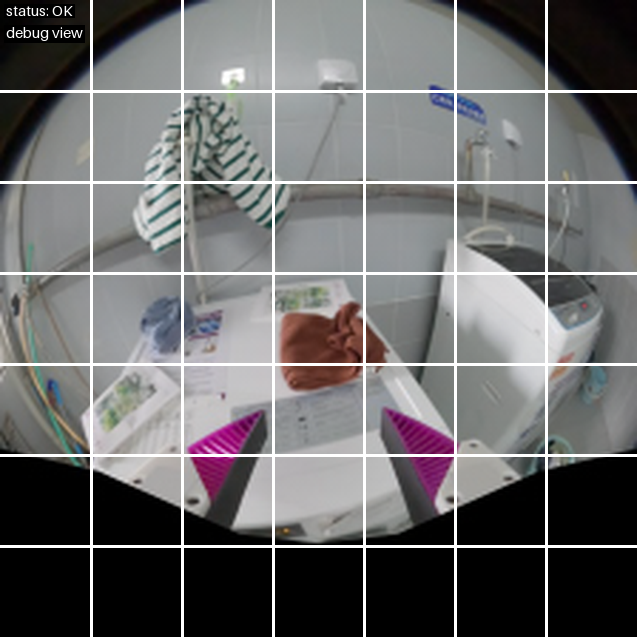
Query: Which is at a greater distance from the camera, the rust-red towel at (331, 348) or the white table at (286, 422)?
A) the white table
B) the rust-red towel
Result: B)
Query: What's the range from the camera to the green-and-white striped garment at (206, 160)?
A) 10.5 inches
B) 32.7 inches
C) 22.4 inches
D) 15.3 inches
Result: D)
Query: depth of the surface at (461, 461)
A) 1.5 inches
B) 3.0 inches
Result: B)
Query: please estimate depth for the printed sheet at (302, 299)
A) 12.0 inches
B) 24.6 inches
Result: B)
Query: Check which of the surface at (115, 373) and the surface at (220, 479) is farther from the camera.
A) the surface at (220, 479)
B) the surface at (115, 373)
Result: B)
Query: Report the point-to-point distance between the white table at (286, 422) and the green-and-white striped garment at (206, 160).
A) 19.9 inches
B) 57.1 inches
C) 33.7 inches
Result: A)
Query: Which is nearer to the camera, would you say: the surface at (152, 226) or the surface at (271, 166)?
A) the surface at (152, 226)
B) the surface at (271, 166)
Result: A)
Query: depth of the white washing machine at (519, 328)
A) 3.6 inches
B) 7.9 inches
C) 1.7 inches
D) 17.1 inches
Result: D)
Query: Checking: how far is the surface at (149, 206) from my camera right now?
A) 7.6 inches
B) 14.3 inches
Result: B)
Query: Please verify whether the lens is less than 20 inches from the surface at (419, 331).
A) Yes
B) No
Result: B)
